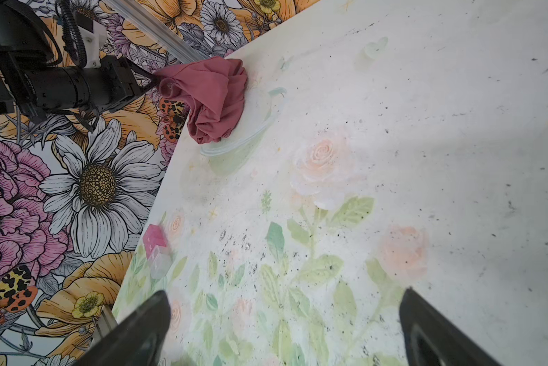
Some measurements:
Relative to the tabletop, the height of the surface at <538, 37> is 0 mm.
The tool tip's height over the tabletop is 163 mm.
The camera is 245 mm above the tabletop.
